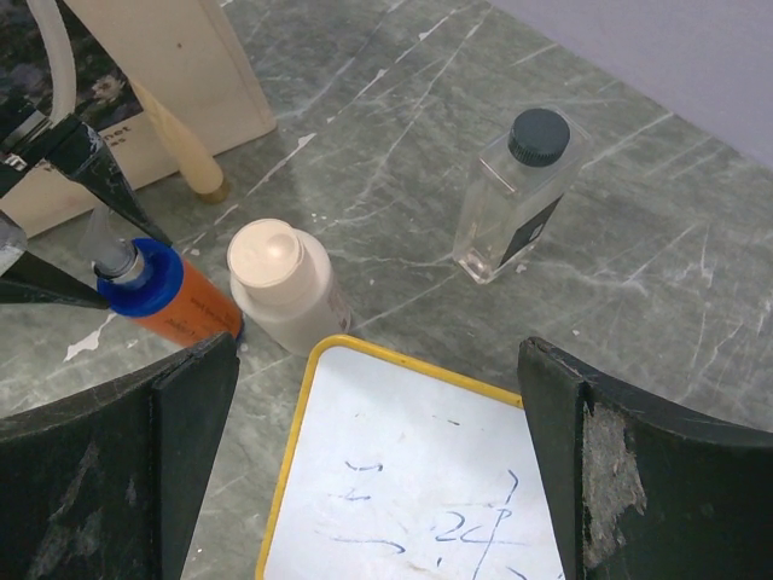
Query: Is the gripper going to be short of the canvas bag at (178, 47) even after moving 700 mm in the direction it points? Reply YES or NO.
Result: NO
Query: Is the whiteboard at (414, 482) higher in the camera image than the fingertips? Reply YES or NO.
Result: NO
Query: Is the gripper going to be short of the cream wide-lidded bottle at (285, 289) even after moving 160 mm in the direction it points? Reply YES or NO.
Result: NO
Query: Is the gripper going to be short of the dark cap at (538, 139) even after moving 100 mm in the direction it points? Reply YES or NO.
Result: YES
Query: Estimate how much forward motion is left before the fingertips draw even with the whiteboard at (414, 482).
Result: 1.1 cm
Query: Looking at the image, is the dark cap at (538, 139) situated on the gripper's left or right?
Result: Right
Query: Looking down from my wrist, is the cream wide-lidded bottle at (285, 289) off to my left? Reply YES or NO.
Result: YES
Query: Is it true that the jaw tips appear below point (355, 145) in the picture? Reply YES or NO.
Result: YES
